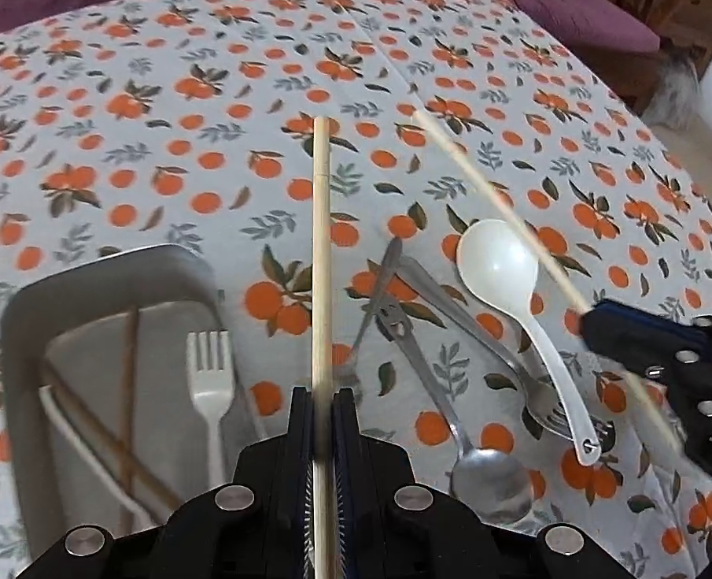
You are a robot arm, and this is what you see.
So how far away from us is the tray at column 24, row 314 in this picture in centimetres? Leave out the unit.
=> 22.0
is pixel column 684, row 453 nearer to camera compared to pixel column 536, row 501
True or false?
=> true
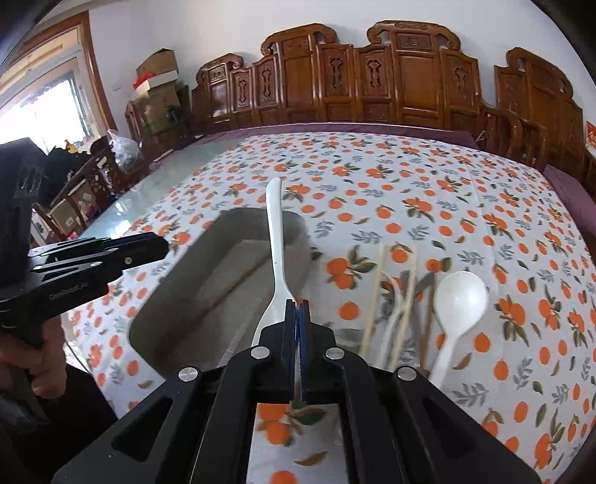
So how far away from us is pixel column 136, row 153 in this picture in centimetres? Leave out the unit.
=> 142.3
is pixel column 215, row 195 nearer to camera compared to pixel column 291, row 264
True or false?
=> false
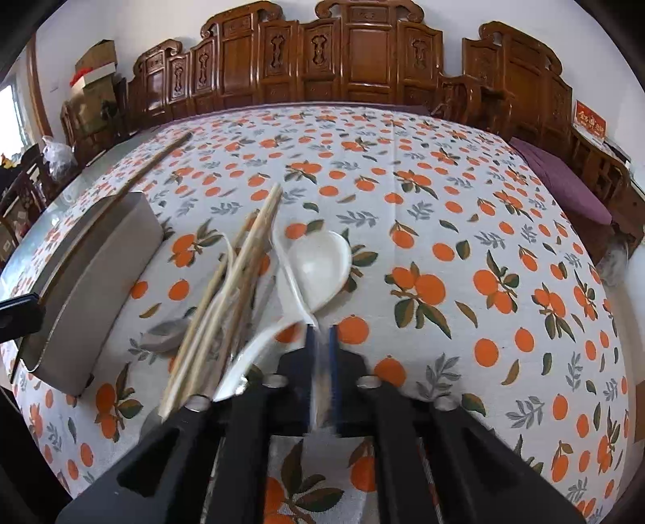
So how far away from us is the white ceramic spoon at column 319, row 270 in this picture in centimetres? Leave out the unit.
=> 17.6
is pixel column 313, row 462 nearer to camera compared to pixel column 449, row 381
True or false?
=> true
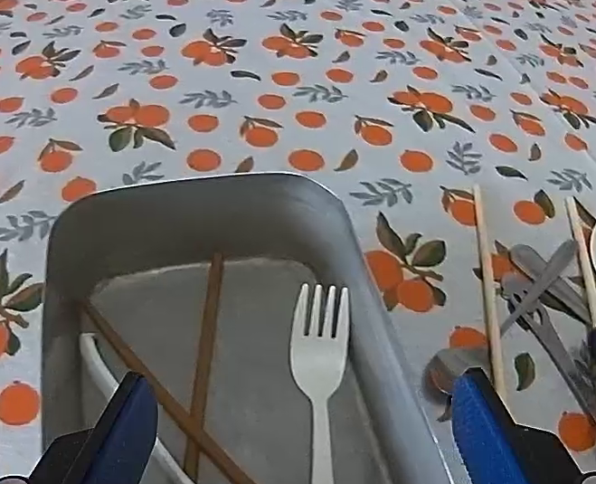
So how far away from us is the white fork at column 322, row 438 in this picture in centimetres? Leave out the unit.
=> 21.1
is the orange-print cloth at column 216, row 58 nearer to camera compared to the grey metal tray at column 209, row 193
True or false?
=> false
